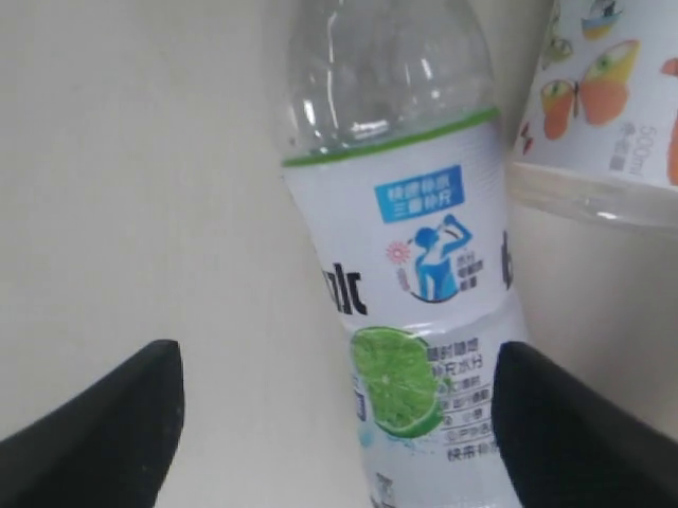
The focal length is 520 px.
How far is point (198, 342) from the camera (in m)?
0.21
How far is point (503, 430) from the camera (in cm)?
8.1
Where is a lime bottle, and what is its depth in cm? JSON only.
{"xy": [387, 124], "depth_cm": 20.4}
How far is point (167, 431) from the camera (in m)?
0.08
